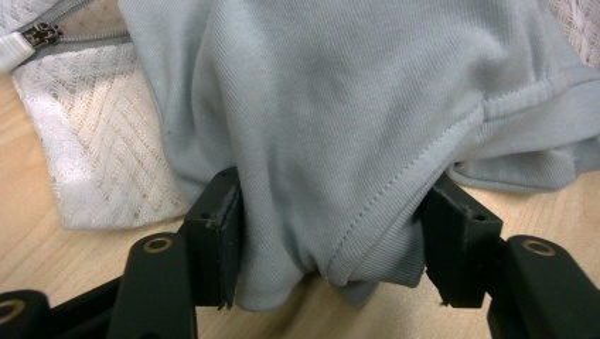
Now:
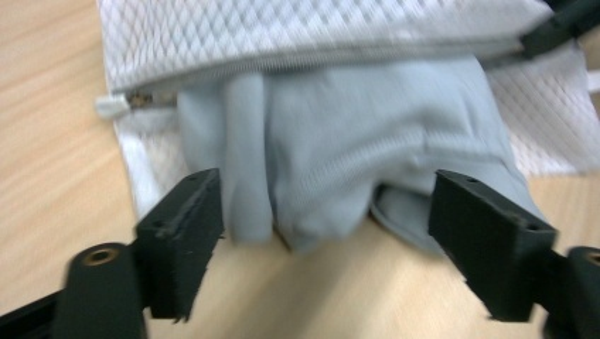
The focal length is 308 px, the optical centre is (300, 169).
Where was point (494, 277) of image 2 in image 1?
on the gripper
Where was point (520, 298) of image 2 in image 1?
on the gripper
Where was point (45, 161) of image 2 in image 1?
out of view
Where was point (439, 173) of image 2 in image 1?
on the gripper
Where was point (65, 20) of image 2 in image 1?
out of view
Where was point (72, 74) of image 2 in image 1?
out of view
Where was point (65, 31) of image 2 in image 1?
out of view
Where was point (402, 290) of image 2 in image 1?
hidden
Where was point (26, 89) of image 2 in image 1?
out of view
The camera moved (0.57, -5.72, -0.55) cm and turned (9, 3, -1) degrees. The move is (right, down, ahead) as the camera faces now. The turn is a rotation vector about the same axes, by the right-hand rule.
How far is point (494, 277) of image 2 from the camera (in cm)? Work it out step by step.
Same point in image 1: it moves with the camera, so can't triangulate
Estimated depth ~ 7.1 cm
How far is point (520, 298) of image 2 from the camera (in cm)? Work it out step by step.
Same point in image 1: it moves with the camera, so can't triangulate
Estimated depth ~ 6.8 cm
